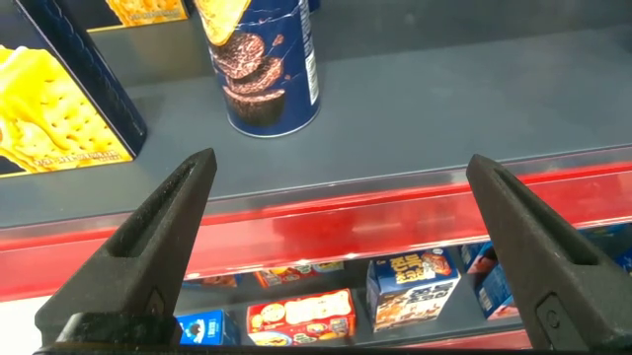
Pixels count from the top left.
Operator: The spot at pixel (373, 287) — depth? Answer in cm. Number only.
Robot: 42
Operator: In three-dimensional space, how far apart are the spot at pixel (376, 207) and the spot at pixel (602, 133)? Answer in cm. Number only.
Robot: 15
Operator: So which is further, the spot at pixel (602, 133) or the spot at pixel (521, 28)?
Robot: spot at pixel (521, 28)
